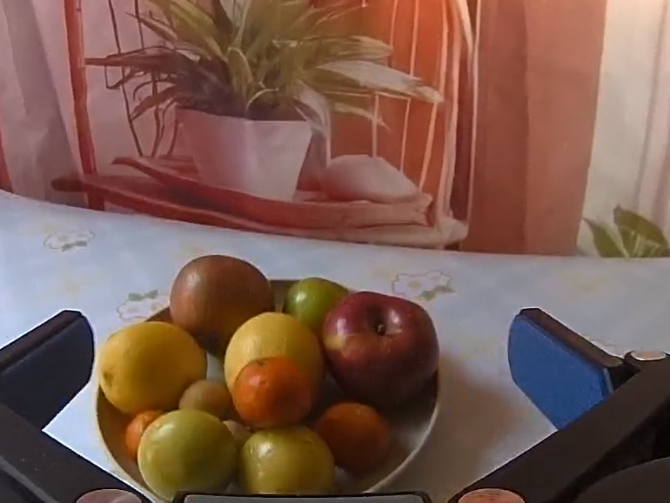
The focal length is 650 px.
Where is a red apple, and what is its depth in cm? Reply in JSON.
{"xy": [382, 347], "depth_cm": 34.0}
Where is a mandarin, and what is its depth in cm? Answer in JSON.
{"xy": [273, 391], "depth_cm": 30.4}
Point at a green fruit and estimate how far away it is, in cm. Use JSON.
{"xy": [315, 299], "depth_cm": 40.0}
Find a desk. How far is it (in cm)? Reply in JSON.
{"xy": [637, 304], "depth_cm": 42.9}
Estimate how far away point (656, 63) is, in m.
0.503
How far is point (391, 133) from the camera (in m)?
0.595
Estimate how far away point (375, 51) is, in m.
0.566
